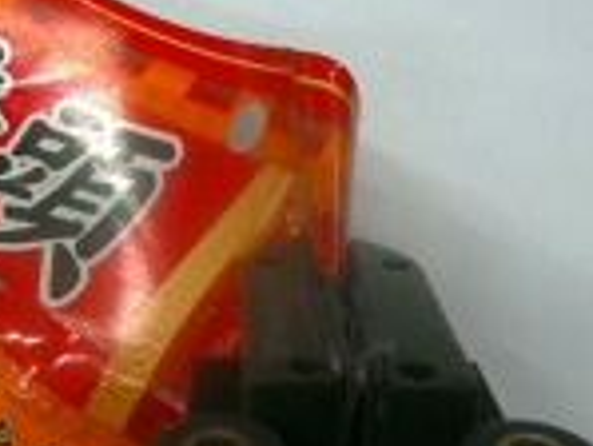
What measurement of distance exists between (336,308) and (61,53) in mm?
72

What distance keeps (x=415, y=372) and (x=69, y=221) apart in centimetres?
5.8

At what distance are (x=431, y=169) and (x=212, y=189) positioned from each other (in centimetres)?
5.4

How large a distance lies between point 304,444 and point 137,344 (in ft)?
0.107

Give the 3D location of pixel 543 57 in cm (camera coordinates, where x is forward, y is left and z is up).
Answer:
(17.5, -4.8, 3.2)

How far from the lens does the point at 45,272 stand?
0.112 m

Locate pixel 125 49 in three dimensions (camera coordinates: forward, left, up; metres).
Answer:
(0.138, 0.027, 0.027)

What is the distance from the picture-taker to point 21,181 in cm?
12.3

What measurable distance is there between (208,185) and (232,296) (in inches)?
0.76

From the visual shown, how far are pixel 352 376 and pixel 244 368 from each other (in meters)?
0.010

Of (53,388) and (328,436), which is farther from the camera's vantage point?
(53,388)

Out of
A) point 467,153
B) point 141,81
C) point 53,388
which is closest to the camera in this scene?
point 53,388

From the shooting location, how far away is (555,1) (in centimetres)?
18.3

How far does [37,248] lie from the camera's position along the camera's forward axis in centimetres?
11.5

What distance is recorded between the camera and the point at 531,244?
0.152 metres

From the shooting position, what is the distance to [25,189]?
12.2 centimetres

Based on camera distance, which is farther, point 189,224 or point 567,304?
point 567,304

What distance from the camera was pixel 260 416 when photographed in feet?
0.256

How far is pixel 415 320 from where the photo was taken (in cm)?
8.9

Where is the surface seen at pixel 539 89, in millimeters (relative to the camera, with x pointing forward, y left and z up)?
(170, -46, 25)

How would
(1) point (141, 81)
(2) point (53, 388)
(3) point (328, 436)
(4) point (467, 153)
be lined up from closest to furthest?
(3) point (328, 436) < (2) point (53, 388) < (1) point (141, 81) < (4) point (467, 153)

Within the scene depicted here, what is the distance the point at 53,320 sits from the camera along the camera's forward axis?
0.349 feet
